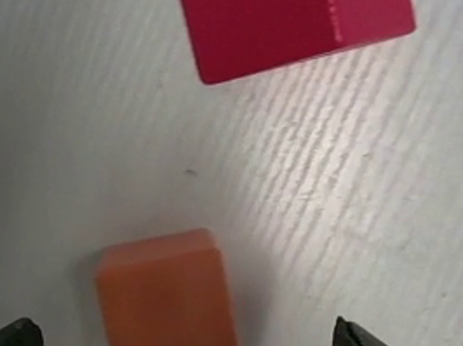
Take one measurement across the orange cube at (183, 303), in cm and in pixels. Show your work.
Actual size ≈ 3.0 cm
Edges: (104, 321), (230, 293)
Size in pixels = √((230 − 104)² + (321 − 293)²) = 129 px
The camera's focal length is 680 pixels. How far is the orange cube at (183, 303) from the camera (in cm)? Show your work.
Distance from the camera = focal length × actual size / size in pixels = 680 × 3.0 / 129 = 15.8 cm
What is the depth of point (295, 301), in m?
0.190
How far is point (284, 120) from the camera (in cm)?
18.0
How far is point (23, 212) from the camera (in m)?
0.179
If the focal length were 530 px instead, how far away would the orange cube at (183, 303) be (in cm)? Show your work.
Distance from the camera = focal length × actual size / size in pixels = 530 × 3.0 / 129 = 12.3 cm
